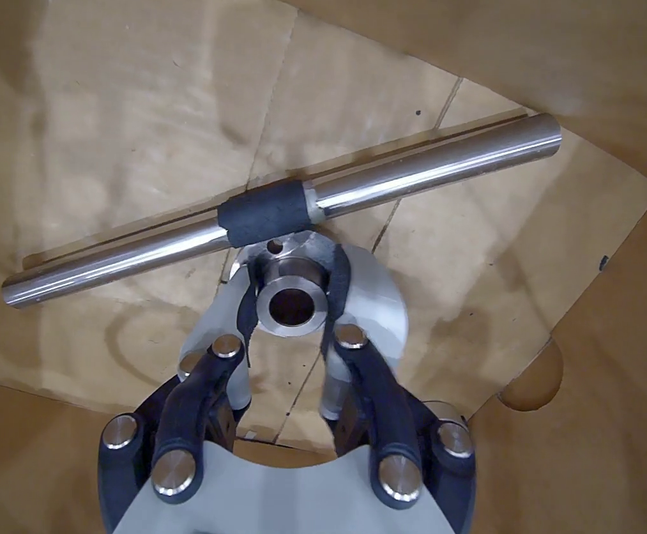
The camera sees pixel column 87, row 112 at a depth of 356 millimetres.
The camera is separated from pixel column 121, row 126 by 367 millimetres.
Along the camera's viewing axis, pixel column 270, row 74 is 356 millimetres out.
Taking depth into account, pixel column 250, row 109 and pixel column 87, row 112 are 211 millimetres apart.
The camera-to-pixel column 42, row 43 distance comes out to 312 millimetres.
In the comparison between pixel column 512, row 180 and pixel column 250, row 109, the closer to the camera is pixel column 250, row 109.
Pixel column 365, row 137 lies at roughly 402 millimetres from the camera.
